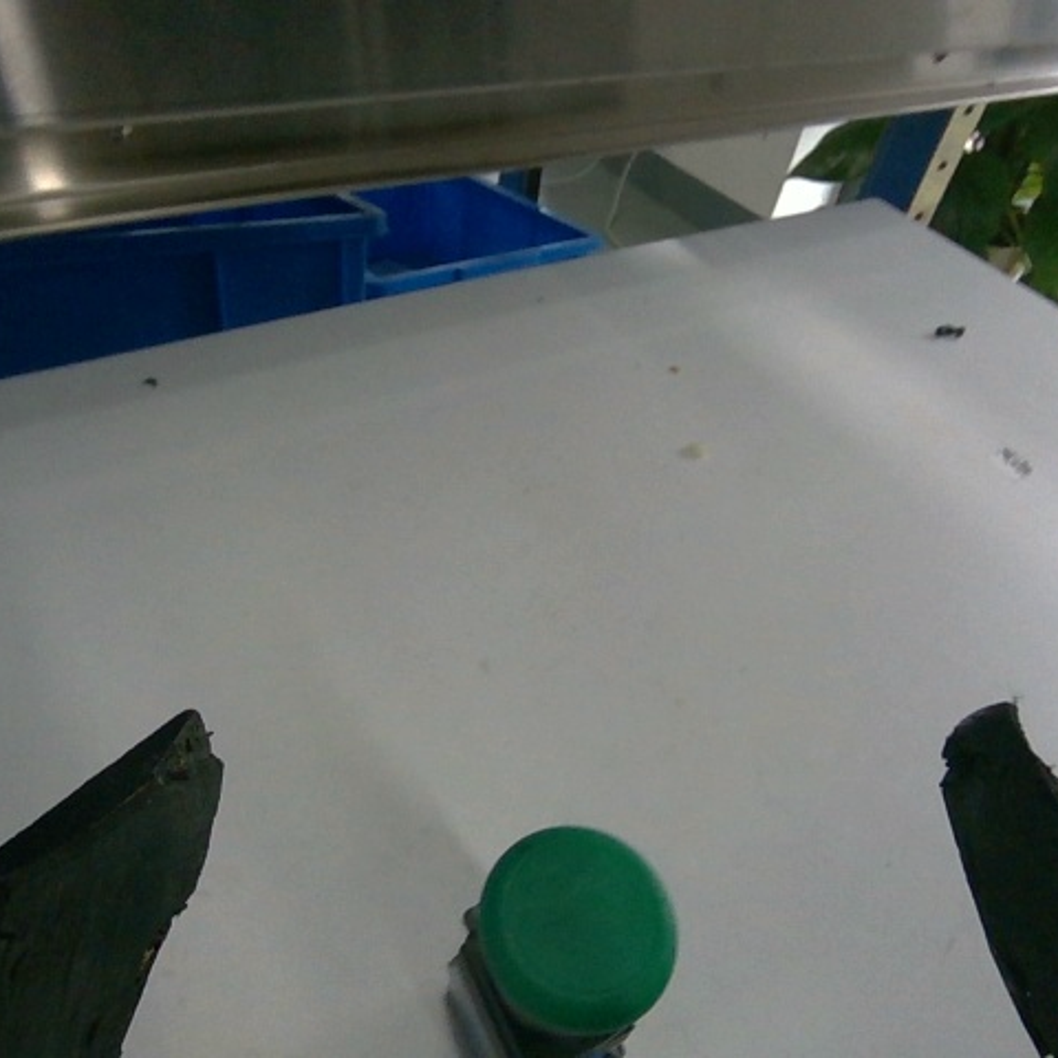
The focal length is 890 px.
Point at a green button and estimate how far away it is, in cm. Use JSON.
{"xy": [571, 937], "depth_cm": 15.9}
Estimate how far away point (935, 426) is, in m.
0.43
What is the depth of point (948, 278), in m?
0.54
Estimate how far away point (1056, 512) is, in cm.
39.6
